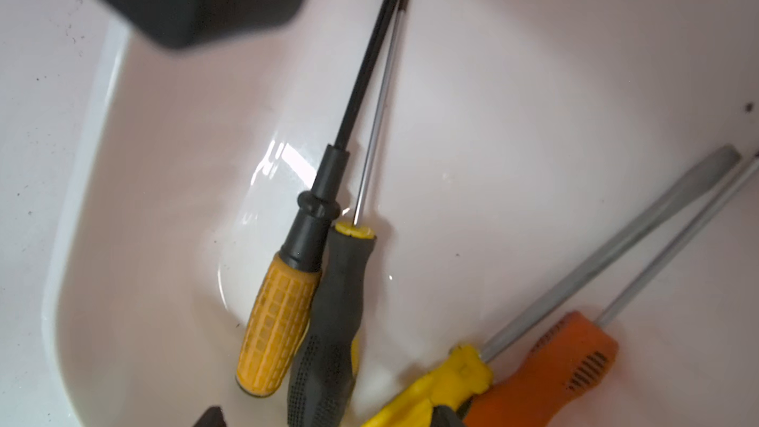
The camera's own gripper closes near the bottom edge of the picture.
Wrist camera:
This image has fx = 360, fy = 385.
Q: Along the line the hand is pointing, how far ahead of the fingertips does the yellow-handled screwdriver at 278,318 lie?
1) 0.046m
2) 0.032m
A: 1
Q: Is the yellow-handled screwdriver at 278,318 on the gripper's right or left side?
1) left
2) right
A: 1
